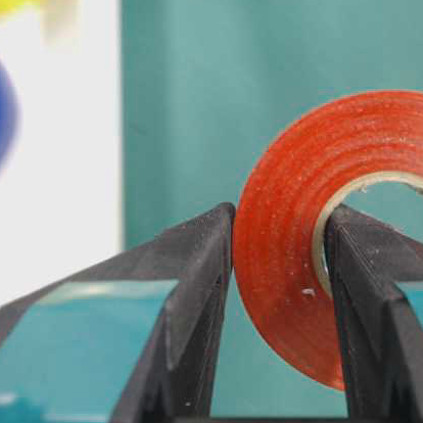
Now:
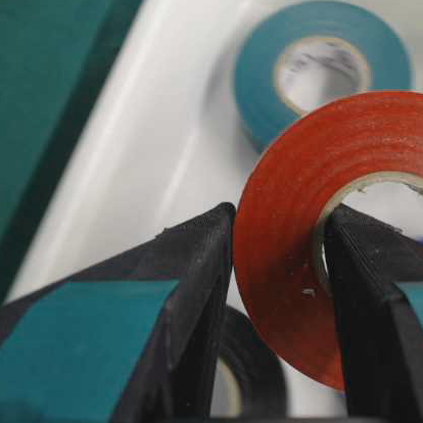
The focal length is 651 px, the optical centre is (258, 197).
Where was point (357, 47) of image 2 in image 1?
out of view
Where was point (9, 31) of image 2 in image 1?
out of view
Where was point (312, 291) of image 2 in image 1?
moved
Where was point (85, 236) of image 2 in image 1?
out of view
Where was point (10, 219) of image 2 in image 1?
out of view
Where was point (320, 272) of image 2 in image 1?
moved
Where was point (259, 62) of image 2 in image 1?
out of view
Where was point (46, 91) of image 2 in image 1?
out of view
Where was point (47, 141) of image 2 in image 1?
out of view
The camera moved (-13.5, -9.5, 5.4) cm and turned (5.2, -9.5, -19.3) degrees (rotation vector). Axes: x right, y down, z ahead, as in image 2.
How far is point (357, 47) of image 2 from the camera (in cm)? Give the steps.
Same point in image 1: out of view, so can't triangulate
Depth ≈ 25.4 cm
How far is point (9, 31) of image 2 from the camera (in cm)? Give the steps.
Same point in image 1: out of view, so can't triangulate
Depth ≈ 29.3 cm
